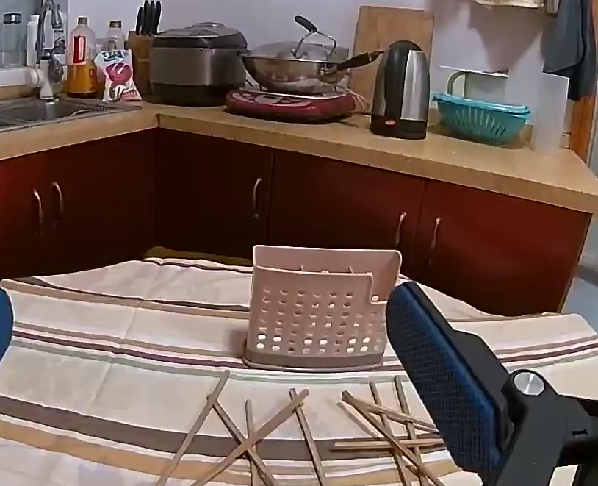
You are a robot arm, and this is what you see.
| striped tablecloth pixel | (83, 348) |
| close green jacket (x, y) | not found |
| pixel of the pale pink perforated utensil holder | (315, 312) |
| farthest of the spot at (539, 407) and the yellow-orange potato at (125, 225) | can't see any yellow-orange potato |
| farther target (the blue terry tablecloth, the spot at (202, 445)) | no blue terry tablecloth visible |
